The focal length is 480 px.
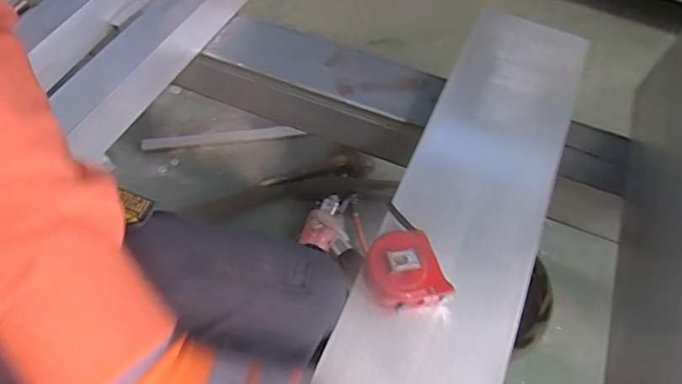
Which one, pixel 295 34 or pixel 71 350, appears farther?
pixel 295 34

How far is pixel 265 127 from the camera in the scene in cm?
126.0

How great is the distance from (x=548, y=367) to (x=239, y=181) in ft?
2.62

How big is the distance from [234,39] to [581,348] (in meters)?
0.95

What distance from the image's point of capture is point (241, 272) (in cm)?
37.0

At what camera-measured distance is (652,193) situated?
58.9 centimetres

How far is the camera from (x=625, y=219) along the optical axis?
60.9 cm

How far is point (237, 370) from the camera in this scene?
29.5 cm

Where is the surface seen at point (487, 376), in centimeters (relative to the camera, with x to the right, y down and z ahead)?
(12.9, 16.3, 42.1)

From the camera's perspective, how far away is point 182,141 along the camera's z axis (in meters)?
1.22

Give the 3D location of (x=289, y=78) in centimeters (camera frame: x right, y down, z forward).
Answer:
(-7.2, -15.7, 66.0)

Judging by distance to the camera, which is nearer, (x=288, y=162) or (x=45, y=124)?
(x=45, y=124)

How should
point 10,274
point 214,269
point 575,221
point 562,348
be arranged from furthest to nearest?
point 562,348
point 575,221
point 214,269
point 10,274

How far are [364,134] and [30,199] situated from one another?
18.40 inches

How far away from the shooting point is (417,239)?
1.439 ft

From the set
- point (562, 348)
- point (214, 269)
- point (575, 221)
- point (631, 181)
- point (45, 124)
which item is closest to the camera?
point (45, 124)

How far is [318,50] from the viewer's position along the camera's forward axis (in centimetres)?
66.8

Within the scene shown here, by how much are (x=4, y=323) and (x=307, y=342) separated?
0.21 meters

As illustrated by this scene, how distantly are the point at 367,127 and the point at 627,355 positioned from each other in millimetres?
752

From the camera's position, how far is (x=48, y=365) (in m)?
0.27

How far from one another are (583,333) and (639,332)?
0.13 m

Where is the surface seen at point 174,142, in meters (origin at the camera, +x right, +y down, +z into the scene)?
(-0.427, -0.126, 1.223)
